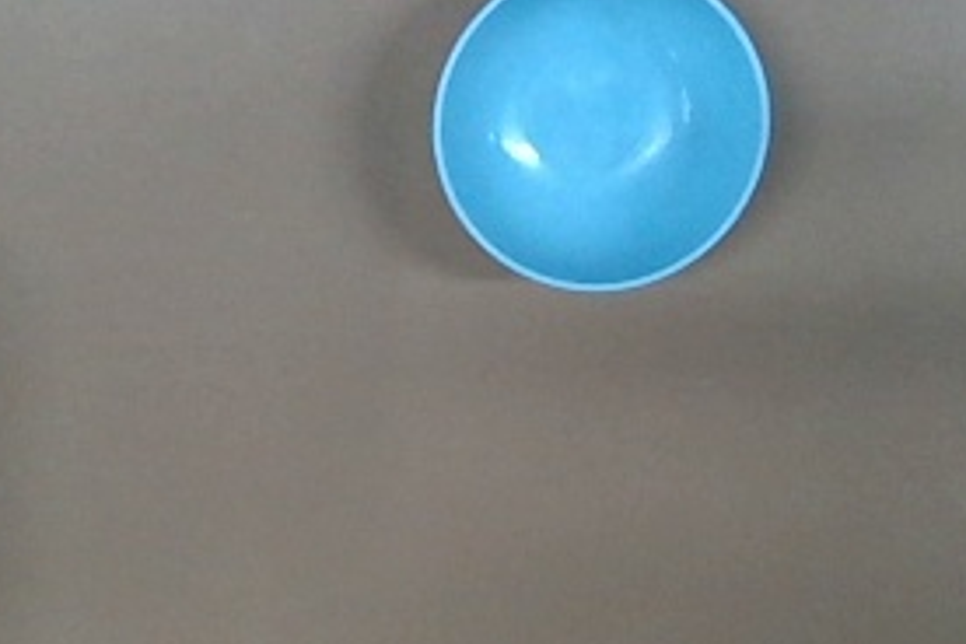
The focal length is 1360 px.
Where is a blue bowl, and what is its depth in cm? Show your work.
Pixel: (603, 96)
Endpoints: (435, 124), (768, 124)
Size in the image = 768 − 435 = 333 px
True size ≈ 13.4 cm
Distance from the camera = focal length × true size / size in the image = 1360 × 13.4 / 333 = 54.7 cm
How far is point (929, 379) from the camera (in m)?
0.618
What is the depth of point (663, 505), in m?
0.635
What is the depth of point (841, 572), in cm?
63.8
